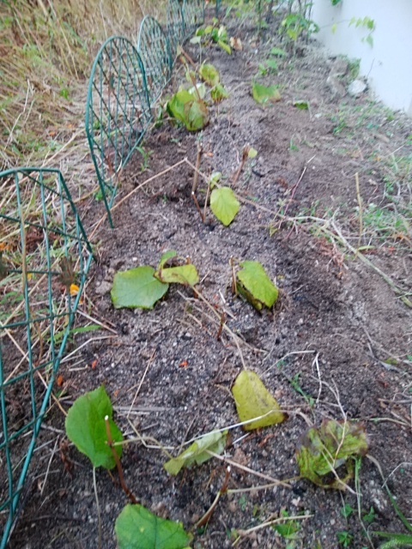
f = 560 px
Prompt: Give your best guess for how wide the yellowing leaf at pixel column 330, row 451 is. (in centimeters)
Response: 8.6 centimeters

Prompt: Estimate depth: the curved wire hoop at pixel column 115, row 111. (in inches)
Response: 49.5 inches

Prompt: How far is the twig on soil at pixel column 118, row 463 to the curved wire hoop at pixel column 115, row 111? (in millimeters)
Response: 884 millimeters

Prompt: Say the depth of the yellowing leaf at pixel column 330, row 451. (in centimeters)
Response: 62.0 centimeters

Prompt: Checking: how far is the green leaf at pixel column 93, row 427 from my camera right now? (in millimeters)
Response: 613 millimeters

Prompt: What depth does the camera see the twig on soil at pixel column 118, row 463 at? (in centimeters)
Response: 58.8 centimeters

